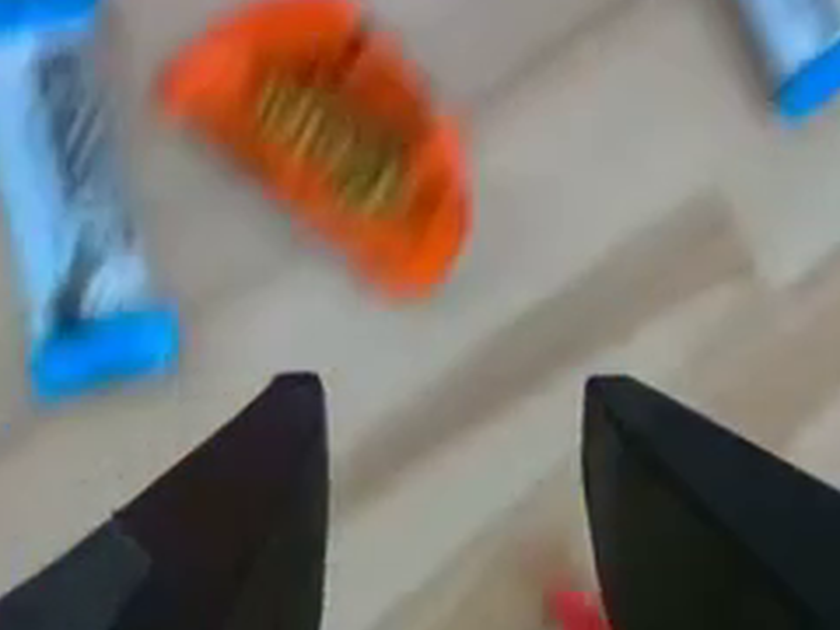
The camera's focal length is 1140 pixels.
I'd like the real length of the orange candy @ [320, 141], please. Use millimetres. Use a full sentence.
The actual length of the orange candy @ [320, 141] is close to 79 mm.
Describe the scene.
Two dark gripper fingers are open over a pale, wood-like surface. An orange item with a yellowish-brown middle lies near the top, with blue-and-white items at the left edge and top right corner. A bit of something red shows at the bottom, and the picture is blurry.
Between the orange candy @ [320, 141] and the blue-and-white bar @ [61, 183], what's the distance, in millimetres? Use a full sentence.
The estimated distance from the blue-and-white bar @ [61, 183] to the orange candy @ [320, 141] is 61 mm.
Tell me if the orange candy @ [320, 141] would slide into a 110 mm opening without touching the sides. Write 1 for yes and 0 for no.
1
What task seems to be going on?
Possibly picking up small items
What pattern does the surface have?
Diagonal light and darker tan bands
